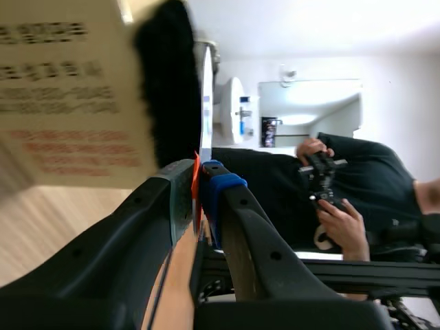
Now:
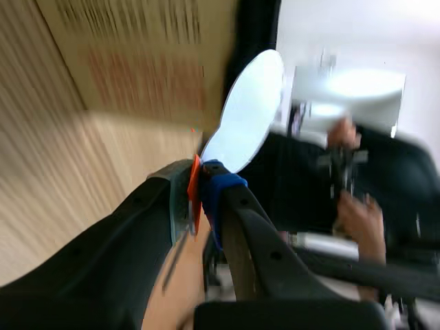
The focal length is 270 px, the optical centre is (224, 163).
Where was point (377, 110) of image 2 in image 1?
[341, 114]
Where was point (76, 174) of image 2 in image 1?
[31, 244]
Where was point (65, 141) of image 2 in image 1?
[14, 215]
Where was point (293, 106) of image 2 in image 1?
[262, 121]
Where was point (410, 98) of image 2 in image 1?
[367, 100]
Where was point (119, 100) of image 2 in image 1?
[62, 169]
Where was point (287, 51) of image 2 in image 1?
[248, 72]
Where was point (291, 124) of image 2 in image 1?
[264, 139]
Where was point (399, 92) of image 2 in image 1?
[357, 95]
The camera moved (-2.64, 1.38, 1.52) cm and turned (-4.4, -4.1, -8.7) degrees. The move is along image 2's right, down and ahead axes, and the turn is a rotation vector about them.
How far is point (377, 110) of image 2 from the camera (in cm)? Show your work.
Match in image 1: (341, 114)
Lens distortion: small
Corrected for the turn = (341, 114) rotated by (4.4, 4.1, 8.7) degrees = (375, 111)
Parallax in x = 375 - 377 = -2 px, too small to triangulate
Depth ≈ 253.9 cm
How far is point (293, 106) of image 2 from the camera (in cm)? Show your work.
Match in image 1: (262, 121)
Lens distortion: small
Corrected for the turn = (262, 121) rotated by (4.4, 4.1, 8.7) degrees = (290, 107)
Parallax in x = 290 - 293 = -3 px, too small to triangulate
Depth ≈ 273.7 cm
